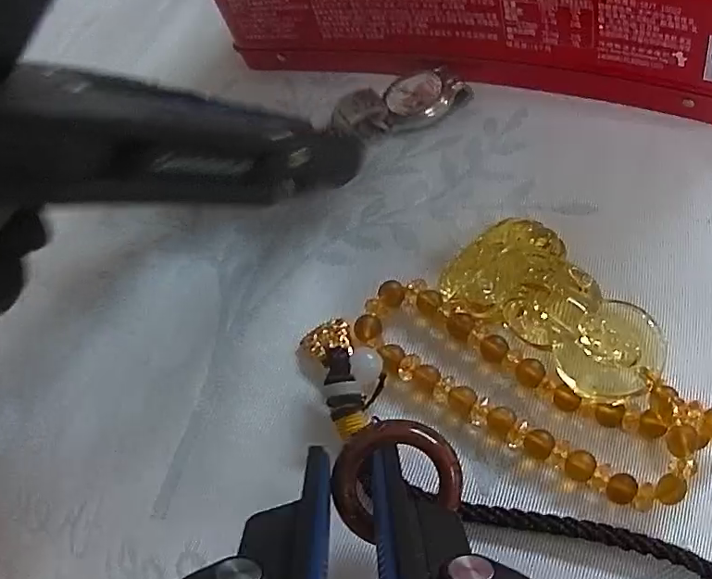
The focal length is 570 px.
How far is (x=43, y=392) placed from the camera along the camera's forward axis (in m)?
0.20

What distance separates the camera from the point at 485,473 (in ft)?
0.46

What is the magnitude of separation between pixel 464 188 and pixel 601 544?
12.3 cm

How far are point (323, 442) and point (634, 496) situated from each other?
0.09 m

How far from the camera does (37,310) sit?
22.3cm

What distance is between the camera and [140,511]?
15.8cm

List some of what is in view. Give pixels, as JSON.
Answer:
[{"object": "small reddish-brown ring", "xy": [447, 470]}, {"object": "black braided cord", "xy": [631, 537]}]

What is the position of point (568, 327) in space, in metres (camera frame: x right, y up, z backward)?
(0.059, -0.010, -0.150)

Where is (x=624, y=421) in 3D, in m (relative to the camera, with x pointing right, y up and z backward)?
(0.070, -0.033, -0.133)

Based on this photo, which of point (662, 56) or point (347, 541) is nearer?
point (347, 541)

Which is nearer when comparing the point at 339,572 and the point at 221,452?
the point at 339,572

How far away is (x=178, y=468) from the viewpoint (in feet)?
0.54

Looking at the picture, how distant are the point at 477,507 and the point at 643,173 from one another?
0.12 m

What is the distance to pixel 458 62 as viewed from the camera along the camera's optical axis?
0.707 feet

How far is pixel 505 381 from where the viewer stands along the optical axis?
0.499 feet

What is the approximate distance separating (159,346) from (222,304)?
0.090 ft

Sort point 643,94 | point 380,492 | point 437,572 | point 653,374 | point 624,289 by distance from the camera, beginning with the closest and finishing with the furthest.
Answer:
point 437,572, point 380,492, point 653,374, point 624,289, point 643,94

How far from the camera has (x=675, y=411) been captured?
0.12m
